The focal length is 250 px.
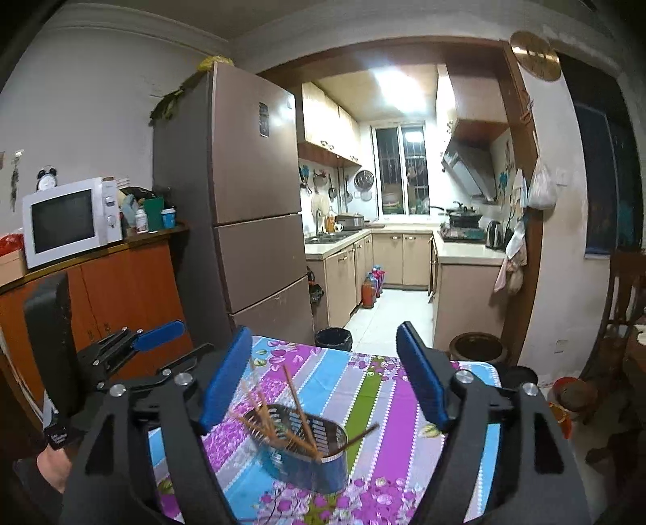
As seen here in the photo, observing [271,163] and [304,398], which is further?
[271,163]

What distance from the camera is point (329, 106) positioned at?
216.0cm

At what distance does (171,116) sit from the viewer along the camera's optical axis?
0.871m

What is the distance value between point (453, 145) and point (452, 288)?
1.223 metres

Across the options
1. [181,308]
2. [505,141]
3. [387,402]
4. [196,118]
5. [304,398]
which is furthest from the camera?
[505,141]

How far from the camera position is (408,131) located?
297.7cm

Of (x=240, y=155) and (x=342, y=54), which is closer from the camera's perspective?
(x=240, y=155)

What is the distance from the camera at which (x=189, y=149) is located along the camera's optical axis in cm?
83.8

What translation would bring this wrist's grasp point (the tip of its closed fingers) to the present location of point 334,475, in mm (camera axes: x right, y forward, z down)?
(13, 118, 243)

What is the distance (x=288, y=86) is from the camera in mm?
1453

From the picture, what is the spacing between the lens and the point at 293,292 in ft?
4.135

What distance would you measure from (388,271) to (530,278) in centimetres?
212.1

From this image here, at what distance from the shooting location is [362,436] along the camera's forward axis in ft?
0.725

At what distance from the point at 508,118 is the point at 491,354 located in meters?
1.487

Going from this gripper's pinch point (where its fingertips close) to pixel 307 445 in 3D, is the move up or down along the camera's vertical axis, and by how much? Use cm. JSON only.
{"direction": "down", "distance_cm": 18.3}

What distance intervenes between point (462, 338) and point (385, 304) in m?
1.360

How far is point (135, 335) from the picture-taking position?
0.181 meters

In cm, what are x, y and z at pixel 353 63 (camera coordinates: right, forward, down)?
(18.5, 115.3, -127.6)

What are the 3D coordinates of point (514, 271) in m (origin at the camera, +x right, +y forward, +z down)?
(1.044, 1.069, 0.025)

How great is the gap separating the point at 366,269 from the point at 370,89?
6.596ft

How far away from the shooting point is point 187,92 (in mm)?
780

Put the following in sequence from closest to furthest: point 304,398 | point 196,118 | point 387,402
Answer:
point 387,402 < point 304,398 < point 196,118

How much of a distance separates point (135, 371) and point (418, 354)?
105.4 cm

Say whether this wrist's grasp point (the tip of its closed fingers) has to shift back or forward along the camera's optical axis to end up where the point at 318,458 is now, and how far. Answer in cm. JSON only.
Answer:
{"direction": "forward", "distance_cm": 10.0}

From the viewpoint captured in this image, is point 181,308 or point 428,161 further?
point 428,161

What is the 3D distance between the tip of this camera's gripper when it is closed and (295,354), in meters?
0.600

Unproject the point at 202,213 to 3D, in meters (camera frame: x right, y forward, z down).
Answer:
(-0.475, 0.867, -0.210)
